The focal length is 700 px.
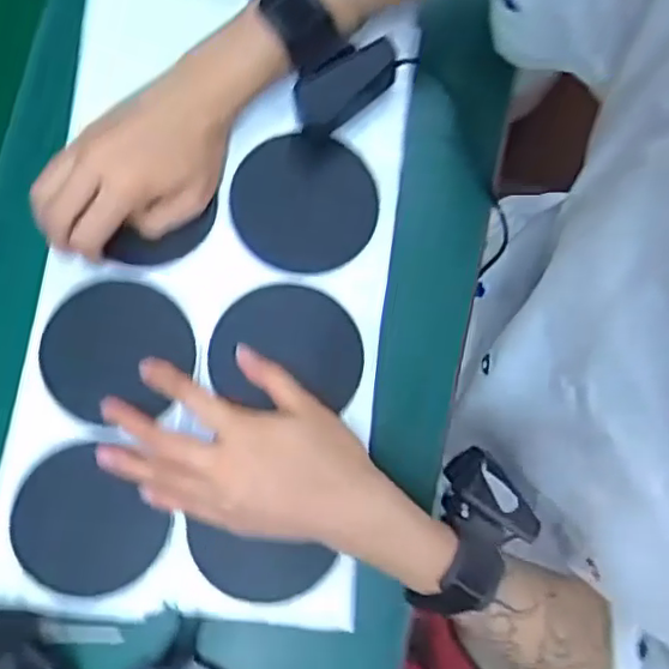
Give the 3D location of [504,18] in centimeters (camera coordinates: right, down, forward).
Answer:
(10.1, -18.9, 42.0)

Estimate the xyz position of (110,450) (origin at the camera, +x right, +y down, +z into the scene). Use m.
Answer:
(-0.134, 0.069, 0.421)

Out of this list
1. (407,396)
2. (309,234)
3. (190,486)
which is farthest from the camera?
(407,396)

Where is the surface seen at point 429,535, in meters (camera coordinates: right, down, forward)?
(0.053, 0.112, 0.396)

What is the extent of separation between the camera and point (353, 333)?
0.438 m

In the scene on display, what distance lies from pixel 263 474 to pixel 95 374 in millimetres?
126

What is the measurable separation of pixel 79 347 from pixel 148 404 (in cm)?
5.6

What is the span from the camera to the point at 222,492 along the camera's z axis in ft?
1.308

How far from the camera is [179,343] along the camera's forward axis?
0.441 metres

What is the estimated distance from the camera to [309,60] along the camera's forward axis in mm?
424

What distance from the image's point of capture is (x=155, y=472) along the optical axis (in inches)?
16.18

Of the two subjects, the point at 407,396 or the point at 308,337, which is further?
the point at 407,396

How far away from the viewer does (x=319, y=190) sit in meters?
0.450

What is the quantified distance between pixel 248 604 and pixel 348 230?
23.5 centimetres

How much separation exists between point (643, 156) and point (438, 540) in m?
0.229

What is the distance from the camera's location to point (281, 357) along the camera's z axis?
44.0cm

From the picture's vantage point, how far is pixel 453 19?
18.95 inches

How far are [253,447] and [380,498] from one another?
76 mm

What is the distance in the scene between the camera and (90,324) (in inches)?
17.12

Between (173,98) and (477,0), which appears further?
(477,0)

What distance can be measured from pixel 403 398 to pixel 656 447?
0.254 meters

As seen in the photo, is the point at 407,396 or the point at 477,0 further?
the point at 407,396

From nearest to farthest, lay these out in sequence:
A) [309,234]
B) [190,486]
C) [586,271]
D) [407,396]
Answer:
1. [586,271]
2. [190,486]
3. [309,234]
4. [407,396]
